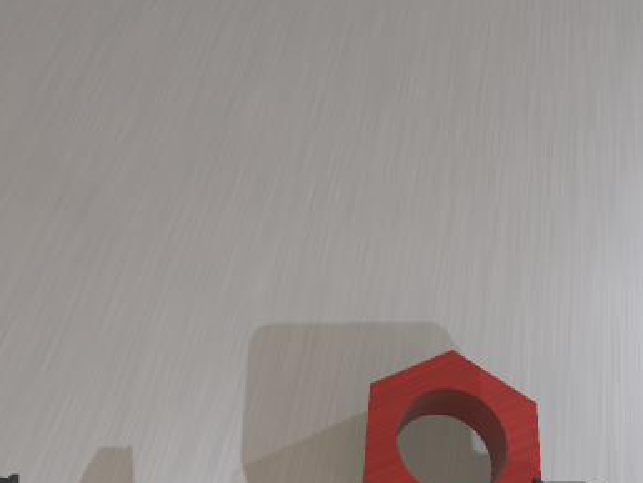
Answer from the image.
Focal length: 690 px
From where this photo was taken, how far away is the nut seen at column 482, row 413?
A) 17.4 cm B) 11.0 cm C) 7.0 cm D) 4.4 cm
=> A
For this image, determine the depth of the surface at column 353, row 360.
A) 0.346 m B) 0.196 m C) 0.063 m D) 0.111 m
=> B
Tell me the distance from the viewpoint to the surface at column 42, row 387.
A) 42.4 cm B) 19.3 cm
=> B
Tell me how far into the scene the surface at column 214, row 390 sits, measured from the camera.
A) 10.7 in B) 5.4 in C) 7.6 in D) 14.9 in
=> C
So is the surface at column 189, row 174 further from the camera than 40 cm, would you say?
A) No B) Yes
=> A
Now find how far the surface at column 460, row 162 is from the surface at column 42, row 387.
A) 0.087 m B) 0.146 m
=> B
